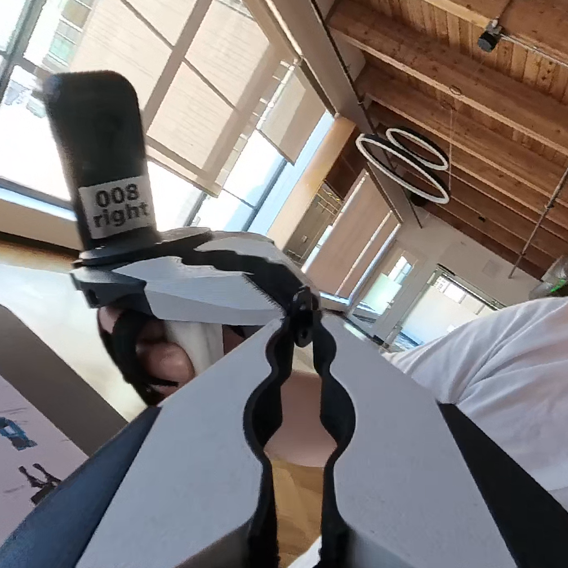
Looking through the camera, the spot at pixel (428, 535) is about 0.06 meters away.
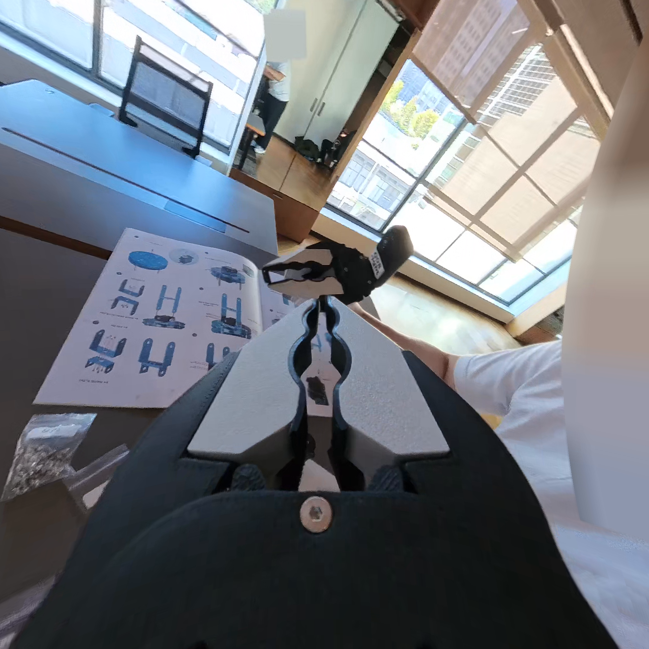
Looking through the camera, the spot at pixel (222, 403) is about 0.08 meters away.
